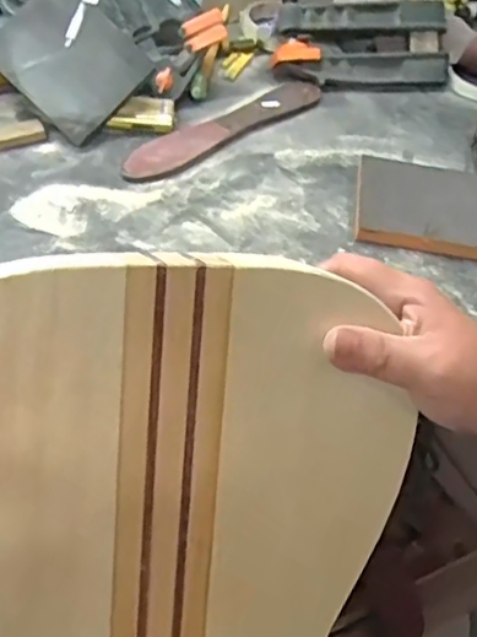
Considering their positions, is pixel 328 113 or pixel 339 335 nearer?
pixel 339 335

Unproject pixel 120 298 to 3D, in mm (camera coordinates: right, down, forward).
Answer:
(-57, -10, 341)

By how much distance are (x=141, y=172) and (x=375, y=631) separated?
51.6cm

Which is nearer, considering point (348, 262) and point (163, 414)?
point (163, 414)

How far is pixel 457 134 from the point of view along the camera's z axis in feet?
2.25

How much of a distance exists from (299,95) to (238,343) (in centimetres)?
38.1

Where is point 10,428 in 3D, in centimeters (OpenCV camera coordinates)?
(-10.9, 5.3, 33.4)

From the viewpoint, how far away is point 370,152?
0.65 meters

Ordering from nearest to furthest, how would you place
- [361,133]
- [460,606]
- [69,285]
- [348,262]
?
1. [69,285]
2. [348,262]
3. [361,133]
4. [460,606]

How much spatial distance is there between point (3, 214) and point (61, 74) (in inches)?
5.62

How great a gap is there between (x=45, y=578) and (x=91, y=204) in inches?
11.96

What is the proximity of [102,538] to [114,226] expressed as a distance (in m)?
0.26

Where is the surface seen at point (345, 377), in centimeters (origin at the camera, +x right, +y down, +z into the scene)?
(6.0, 3.3, 40.4)

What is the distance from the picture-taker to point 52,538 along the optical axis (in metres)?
0.35

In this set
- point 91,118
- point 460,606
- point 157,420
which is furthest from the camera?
point 460,606

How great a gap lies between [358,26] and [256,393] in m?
0.47

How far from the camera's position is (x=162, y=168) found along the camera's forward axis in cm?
59.6

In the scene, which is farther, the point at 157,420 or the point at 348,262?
the point at 348,262

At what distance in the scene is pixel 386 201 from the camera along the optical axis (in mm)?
575

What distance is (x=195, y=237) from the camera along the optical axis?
55.2 cm

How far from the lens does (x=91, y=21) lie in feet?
1.95

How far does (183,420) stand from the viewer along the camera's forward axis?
0.37 meters

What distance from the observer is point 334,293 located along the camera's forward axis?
390 mm
